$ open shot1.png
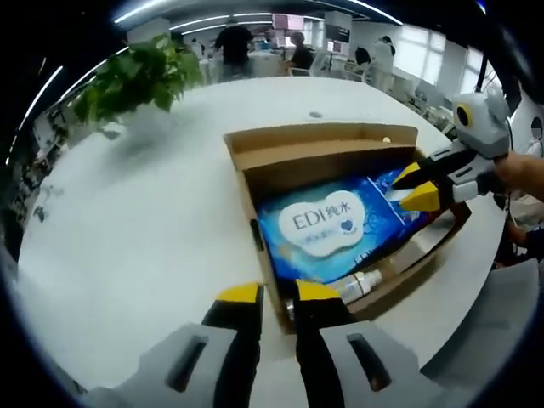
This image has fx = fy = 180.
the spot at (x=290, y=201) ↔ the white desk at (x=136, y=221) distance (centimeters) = 26
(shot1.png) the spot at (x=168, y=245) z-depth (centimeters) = 21
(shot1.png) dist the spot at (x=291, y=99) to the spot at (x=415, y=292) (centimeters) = 64
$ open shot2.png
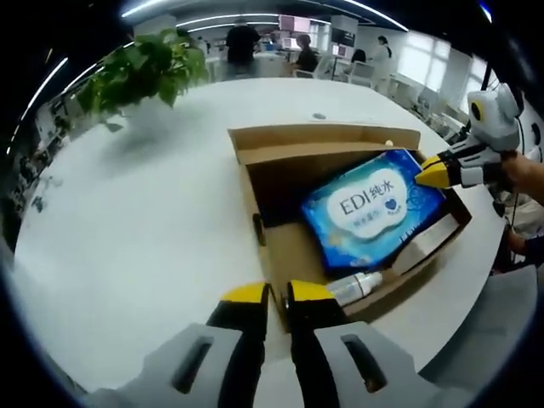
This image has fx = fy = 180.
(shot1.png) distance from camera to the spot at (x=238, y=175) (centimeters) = 17
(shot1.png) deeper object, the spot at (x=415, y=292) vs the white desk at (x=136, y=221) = white desk at (x=136, y=221)
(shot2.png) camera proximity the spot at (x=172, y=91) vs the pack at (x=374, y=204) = pack at (x=374, y=204)
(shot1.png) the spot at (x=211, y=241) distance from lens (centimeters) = 22
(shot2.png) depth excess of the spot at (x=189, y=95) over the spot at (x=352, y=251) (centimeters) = 46
